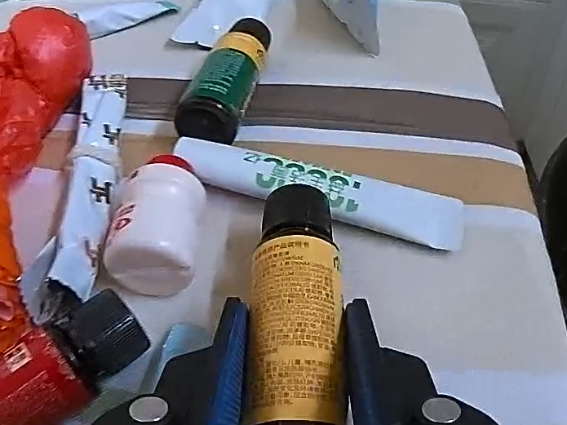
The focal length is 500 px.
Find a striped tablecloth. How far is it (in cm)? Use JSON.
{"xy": [460, 318], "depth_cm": 13.3}
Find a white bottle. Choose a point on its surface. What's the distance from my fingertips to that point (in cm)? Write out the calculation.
Where the fingertips would meet: pixel (302, 329), depth ≈ 12.9 cm
White bottle: pixel (154, 228), depth ≈ 12.8 cm
Forward = object depth - fingertip depth = 12.8 - 12.9 = -0.1 cm
Right of the fingertips ≈ -3.9 cm
Down from the fingertips ≈ -2.7 cm
Straight-line distance = √(forward² + right² + down²) = √((-0.1)² + (-3.9)² + (-2.7)²) = 4.7 cm
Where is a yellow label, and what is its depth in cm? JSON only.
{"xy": [297, 285], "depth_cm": 11.6}
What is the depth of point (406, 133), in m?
0.19
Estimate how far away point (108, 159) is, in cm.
16.5
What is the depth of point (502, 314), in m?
0.13
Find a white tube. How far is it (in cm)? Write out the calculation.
Position in the image: (338, 196)
Edge pixels: (182, 158), (461, 228)
Size in the image = √((461 - 182)² + (228 - 158)²) = 288 px
Physical size ≈ 9.2 cm
Distance from the camera = focal length × physical size / size in the image = 500 × 9.2 / 288 = 16.0 cm
